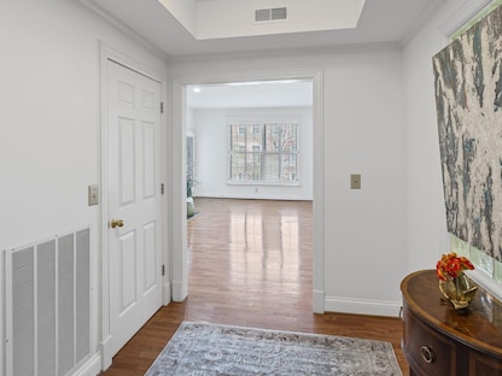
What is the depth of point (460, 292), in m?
1.264
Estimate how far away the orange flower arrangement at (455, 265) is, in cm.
128.1
